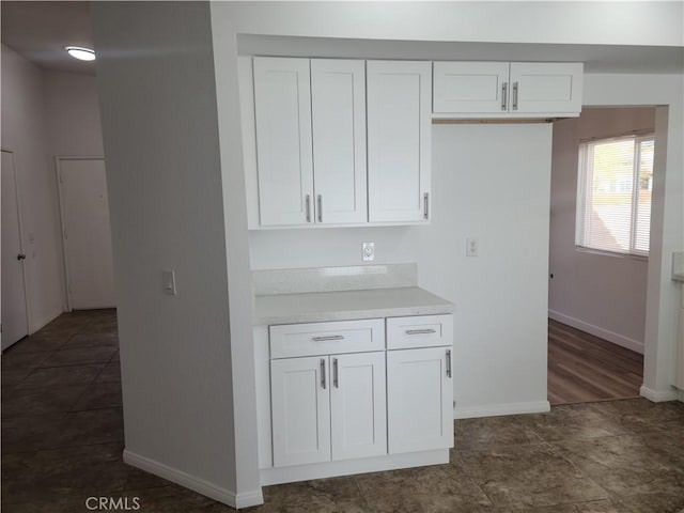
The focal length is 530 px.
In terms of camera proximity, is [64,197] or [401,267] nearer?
[401,267]

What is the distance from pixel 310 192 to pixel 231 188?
1.92 ft

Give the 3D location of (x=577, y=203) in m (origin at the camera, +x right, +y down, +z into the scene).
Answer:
(2.45, -0.55, 5.50)

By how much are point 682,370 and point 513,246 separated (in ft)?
4.73

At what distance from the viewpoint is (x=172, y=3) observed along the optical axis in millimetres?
2332

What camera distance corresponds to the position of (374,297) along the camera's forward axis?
2.99m

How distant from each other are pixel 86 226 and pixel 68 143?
3.44 feet

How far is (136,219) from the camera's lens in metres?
2.64

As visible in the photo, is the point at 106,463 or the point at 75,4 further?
the point at 75,4

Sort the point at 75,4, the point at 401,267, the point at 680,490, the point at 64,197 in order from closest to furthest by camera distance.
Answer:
the point at 680,490, the point at 401,267, the point at 75,4, the point at 64,197

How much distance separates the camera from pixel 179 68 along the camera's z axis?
238 centimetres

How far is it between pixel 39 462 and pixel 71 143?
15.7 ft

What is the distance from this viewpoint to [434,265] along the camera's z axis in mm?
3342

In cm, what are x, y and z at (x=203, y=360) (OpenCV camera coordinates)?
(-66, 50, 254)

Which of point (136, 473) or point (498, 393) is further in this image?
point (498, 393)

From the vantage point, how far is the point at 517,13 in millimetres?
2605

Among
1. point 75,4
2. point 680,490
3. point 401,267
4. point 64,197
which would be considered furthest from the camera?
point 64,197

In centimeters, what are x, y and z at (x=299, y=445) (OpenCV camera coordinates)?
(-21, 95, 268)

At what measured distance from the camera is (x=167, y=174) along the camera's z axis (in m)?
2.50

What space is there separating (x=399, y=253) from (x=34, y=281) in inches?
179

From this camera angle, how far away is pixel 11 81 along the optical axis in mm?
5402

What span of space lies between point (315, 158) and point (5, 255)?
12.9 feet

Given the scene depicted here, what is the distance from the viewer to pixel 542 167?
3.35m
